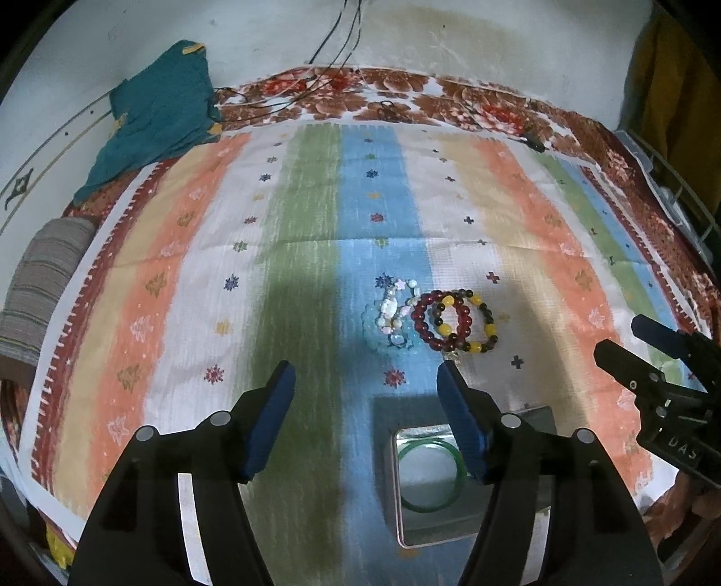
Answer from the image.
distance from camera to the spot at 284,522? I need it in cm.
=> ~17.4 cm
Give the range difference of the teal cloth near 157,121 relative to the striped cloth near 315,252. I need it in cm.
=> ~13.0 cm
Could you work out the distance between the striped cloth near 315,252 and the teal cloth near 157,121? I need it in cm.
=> ~66.6 cm
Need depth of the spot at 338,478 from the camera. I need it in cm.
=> ~20.4 cm
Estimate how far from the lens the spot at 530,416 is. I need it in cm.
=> ~19.5 cm
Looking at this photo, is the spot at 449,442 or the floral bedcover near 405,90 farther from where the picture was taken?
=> the floral bedcover near 405,90
